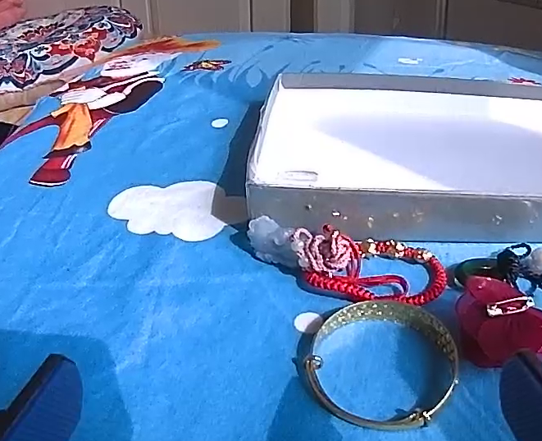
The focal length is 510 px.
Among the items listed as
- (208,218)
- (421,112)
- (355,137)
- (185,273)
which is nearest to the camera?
(185,273)

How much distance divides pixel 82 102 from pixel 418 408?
395 millimetres

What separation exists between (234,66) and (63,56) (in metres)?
0.352

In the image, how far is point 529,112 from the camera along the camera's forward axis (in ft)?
1.226

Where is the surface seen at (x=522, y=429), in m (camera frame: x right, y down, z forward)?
(0.055, 0.046, 0.095)

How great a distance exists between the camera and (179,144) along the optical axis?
36.5cm

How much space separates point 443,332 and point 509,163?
0.577 ft

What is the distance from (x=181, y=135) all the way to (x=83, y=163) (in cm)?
7.8

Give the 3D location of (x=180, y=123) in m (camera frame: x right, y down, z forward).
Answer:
(-0.072, -0.077, 0.396)

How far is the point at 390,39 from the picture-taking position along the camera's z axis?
57.8 centimetres

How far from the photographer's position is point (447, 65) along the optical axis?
1.668 feet

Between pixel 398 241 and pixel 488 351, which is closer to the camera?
pixel 488 351

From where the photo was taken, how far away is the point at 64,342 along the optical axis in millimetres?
211

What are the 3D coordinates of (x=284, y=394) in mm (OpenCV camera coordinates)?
(5, 67, 187)

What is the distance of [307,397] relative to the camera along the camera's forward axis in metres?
0.185

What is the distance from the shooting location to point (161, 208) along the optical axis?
0.296 m

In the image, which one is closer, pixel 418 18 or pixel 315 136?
pixel 315 136

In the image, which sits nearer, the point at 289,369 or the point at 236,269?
the point at 289,369

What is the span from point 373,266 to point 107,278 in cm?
13.3

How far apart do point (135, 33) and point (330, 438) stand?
2.624 feet

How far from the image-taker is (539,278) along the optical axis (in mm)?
225

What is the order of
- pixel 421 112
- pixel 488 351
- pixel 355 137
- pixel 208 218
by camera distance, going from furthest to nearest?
pixel 421 112 > pixel 355 137 > pixel 208 218 > pixel 488 351

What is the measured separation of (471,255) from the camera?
248 millimetres
